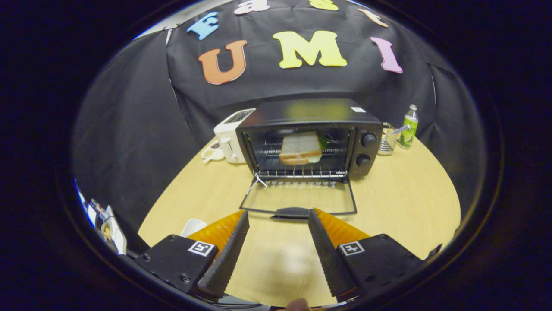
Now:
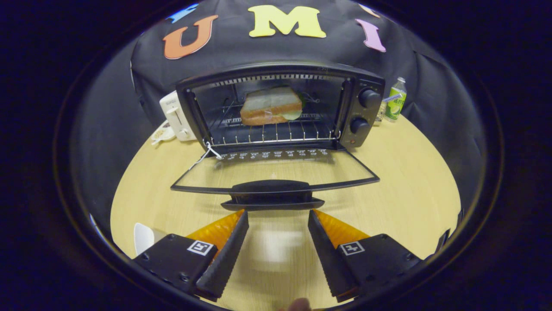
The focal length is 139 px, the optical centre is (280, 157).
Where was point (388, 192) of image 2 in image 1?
[382, 213]
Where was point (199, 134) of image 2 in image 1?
[251, 166]
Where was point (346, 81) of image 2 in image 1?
[351, 129]
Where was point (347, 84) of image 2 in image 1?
[352, 132]
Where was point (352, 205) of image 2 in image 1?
[350, 220]
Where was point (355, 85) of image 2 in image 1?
[357, 132]
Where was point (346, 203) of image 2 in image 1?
[346, 218]
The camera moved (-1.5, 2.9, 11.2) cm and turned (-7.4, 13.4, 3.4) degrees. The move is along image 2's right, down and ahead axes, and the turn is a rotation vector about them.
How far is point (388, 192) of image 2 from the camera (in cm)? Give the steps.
Same point in image 1: (382, 213)
Lens distortion: too large to triangulate
Depth by eye ~ 19.2 cm
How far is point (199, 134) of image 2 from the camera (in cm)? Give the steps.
Same point in image 1: (251, 166)
Lens distortion: too large to triangulate
Depth by eye ~ 21.3 cm
